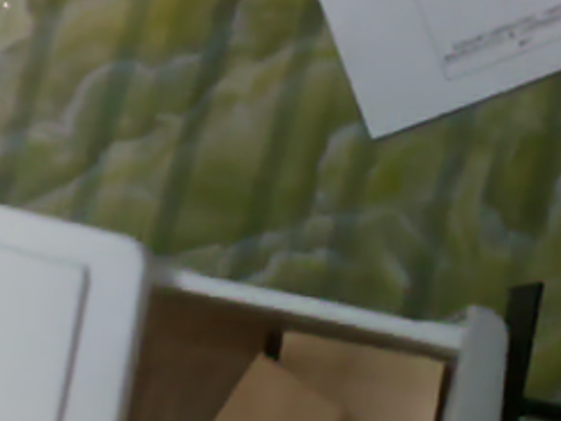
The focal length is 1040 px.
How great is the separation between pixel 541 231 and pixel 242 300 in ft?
0.729

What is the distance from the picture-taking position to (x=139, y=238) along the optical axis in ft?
1.542

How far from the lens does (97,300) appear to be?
257mm

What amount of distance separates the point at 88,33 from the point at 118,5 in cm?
1.9

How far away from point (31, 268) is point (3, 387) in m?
0.030

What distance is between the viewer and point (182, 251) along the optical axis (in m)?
0.467

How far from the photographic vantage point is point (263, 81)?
476 mm

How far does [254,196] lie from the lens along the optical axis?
46.8 centimetres

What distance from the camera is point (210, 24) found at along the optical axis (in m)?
0.482

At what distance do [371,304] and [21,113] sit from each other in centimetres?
18.3

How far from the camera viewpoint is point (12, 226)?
260 mm

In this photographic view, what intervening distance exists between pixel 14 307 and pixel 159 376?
52 mm

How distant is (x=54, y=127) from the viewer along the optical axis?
0.481 metres

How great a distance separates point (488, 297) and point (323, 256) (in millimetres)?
75

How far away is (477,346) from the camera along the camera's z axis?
0.871 ft

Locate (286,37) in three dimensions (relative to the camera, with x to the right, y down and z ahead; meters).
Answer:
(0.003, -0.079, 0.478)

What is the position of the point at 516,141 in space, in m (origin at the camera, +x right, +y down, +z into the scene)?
(0.105, -0.031, 0.463)

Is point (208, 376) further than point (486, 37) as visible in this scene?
No

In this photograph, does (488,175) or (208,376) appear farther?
(488,175)

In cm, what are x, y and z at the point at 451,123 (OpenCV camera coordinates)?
(7.7, -3.9, 46.6)
